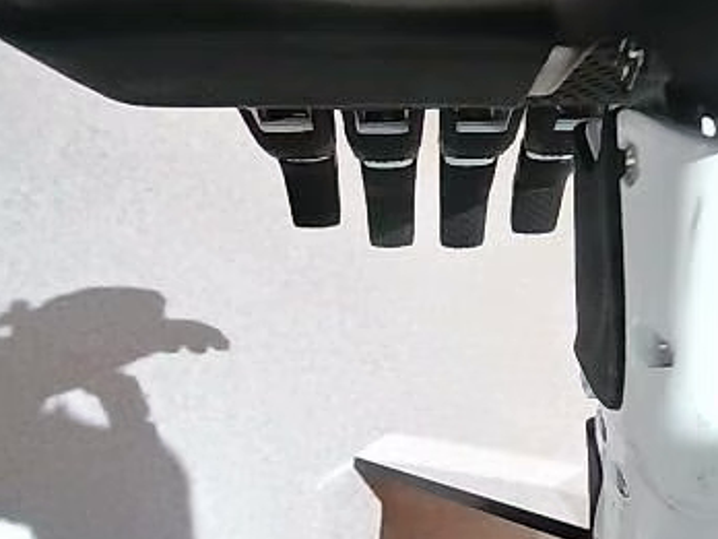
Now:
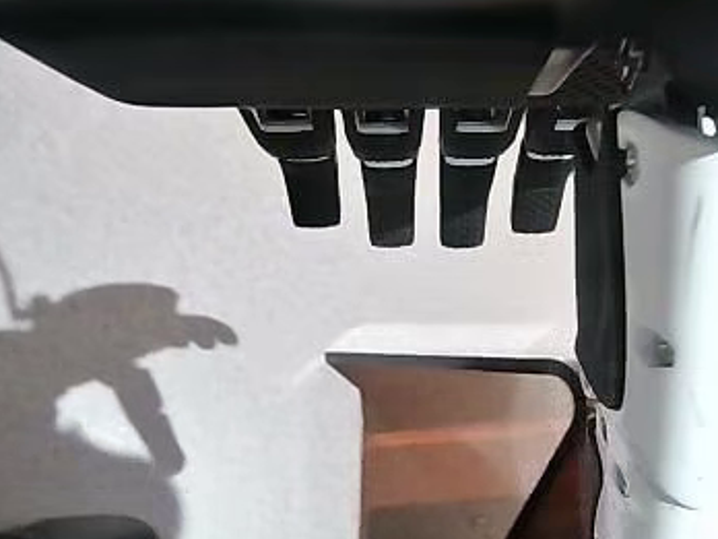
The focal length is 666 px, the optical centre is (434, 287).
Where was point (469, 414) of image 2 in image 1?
out of view
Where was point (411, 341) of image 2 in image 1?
[442, 460]
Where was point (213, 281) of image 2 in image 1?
[260, 367]
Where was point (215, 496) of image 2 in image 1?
out of view
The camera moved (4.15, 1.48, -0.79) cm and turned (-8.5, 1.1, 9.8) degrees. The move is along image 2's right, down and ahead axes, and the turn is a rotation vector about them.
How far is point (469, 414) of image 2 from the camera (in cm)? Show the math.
Match in image 1: out of view, so can't triangulate
Depth ≈ 74.2 cm
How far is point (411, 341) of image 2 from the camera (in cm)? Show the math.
Match in image 1: (442, 460)
Lens distortion: small
Without the rotation = (442, 460) rotated by (8.5, -1.1, -9.8) degrees = (449, 355)
Disparity in x = 449 - 411 = 38 px
Pixels from centre = 449 - 434 = 15 px
Depth = (focal length · move right - pixels from centre · move ahead) / disparity = (666 · 4.15 - 15 · (-0.79)) / 38 = (2763.9 - (-11.85)) / 38 = 2775.75 / 38 = 73.0 cm
